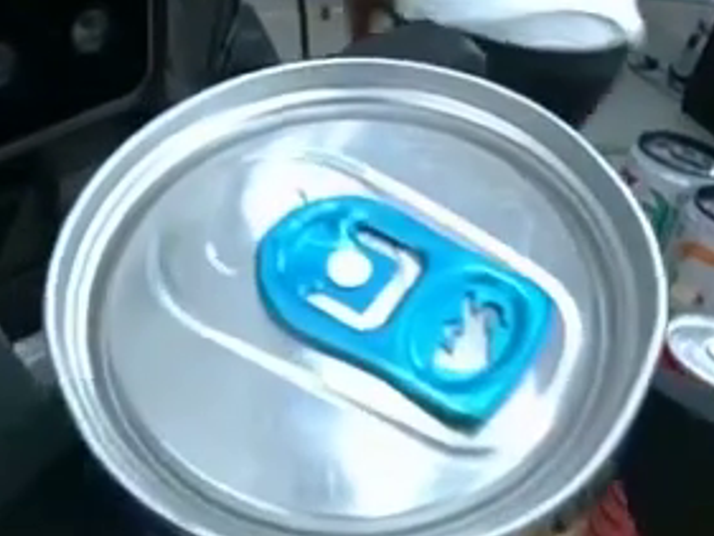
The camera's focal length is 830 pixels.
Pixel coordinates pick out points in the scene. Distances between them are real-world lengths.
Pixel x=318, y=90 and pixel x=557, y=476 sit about 0.050 meters from each other.
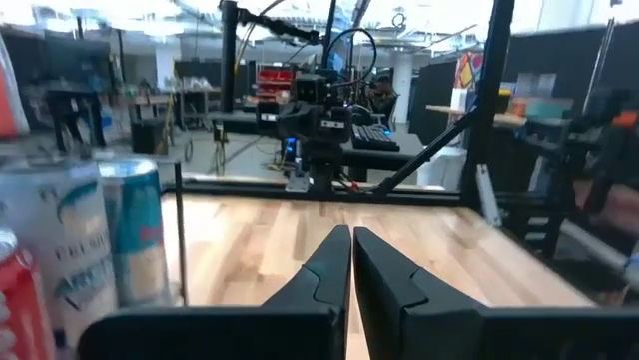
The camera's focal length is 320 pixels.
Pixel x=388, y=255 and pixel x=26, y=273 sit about 0.193 meters from each other.
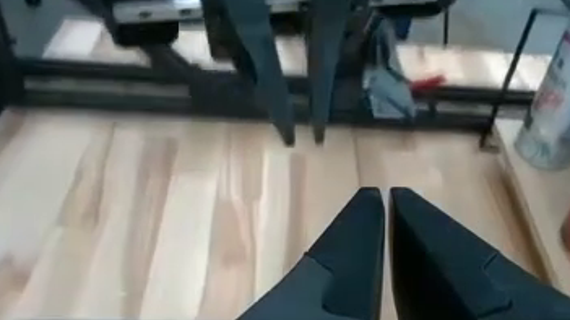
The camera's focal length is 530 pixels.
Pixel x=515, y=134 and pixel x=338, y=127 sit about 0.196 meters from each other.
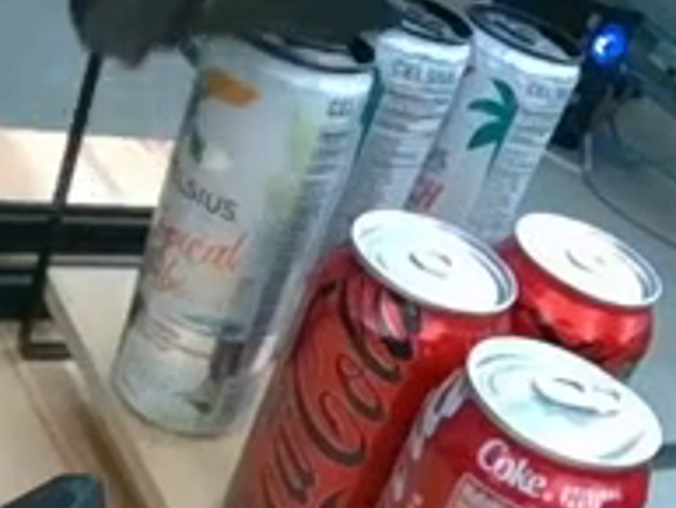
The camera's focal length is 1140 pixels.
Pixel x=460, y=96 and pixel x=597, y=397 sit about 0.196 meters from each other.
